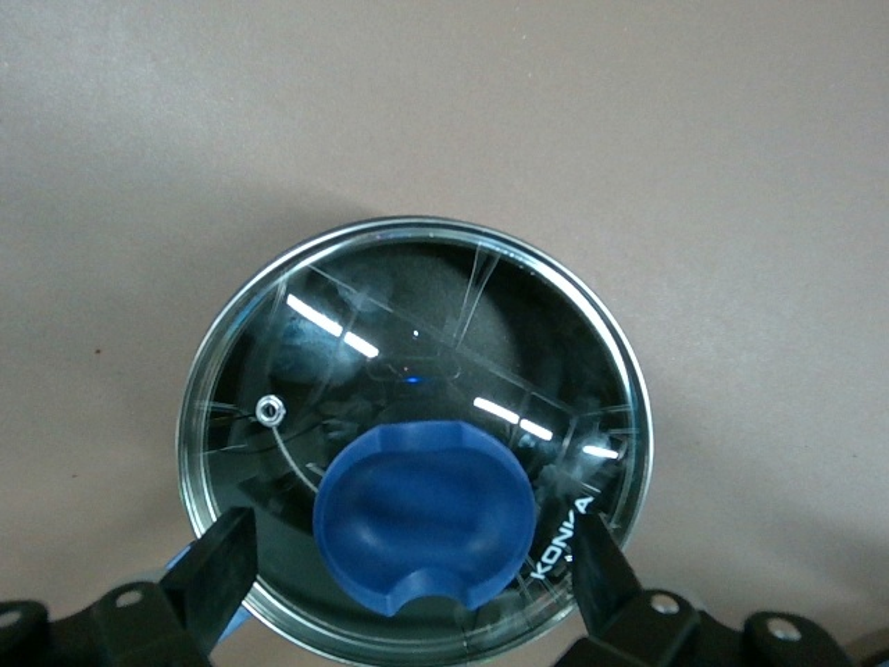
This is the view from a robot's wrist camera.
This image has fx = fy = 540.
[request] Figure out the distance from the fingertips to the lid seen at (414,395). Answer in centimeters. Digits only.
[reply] 7
